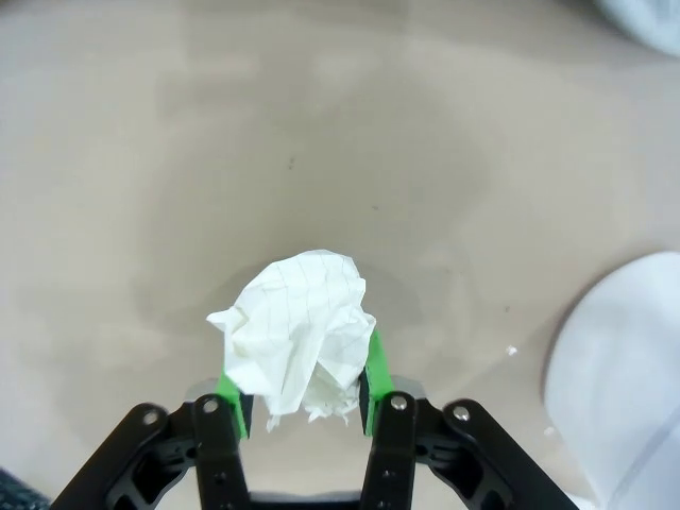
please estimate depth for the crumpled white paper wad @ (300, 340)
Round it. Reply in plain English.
Its depth is about 0.12 m.
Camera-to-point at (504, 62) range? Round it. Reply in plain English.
The depth is 0.13 m.
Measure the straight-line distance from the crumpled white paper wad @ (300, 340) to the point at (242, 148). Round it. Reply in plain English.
I get 0.07 m.
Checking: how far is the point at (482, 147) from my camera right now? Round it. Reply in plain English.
0.14 m from the camera.
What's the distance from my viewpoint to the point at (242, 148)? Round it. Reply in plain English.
Estimated at 0.13 m.
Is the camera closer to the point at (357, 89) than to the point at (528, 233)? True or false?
True.
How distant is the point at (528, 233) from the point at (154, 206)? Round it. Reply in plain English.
My estimate is 0.16 m.
